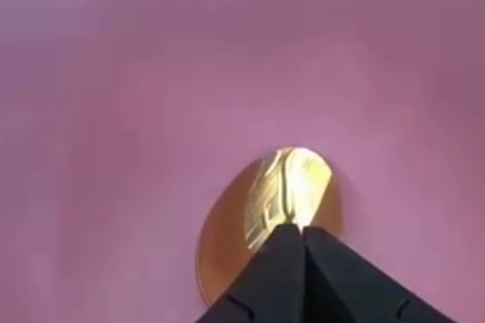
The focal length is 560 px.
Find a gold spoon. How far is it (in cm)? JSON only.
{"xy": [279, 192], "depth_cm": 14.0}
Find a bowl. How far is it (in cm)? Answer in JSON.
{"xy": [226, 24], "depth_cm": 12.9}
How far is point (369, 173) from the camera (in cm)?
14.6
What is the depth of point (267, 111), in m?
0.145
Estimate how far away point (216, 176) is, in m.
0.151
